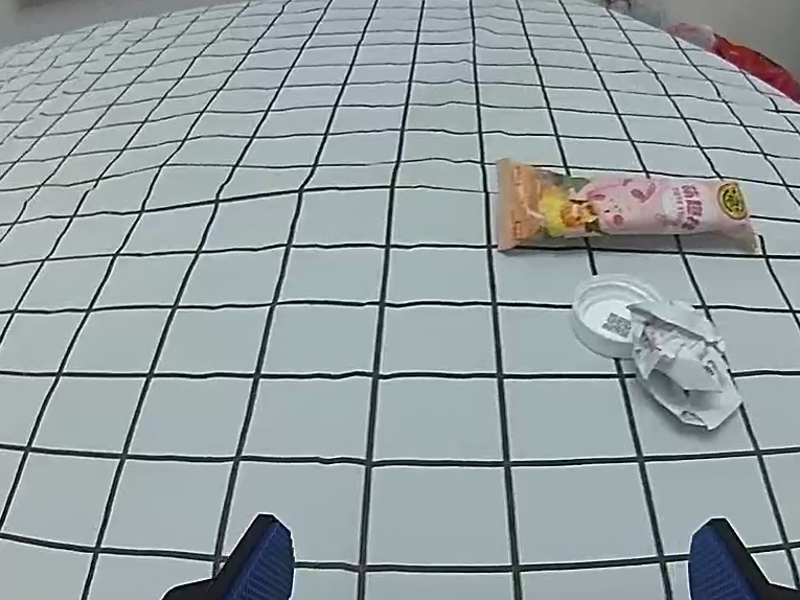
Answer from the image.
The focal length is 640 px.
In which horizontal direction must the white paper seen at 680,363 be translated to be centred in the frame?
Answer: left
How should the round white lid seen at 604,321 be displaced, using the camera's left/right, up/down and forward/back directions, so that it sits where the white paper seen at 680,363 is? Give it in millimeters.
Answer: right: 19, down: 17, back: 43
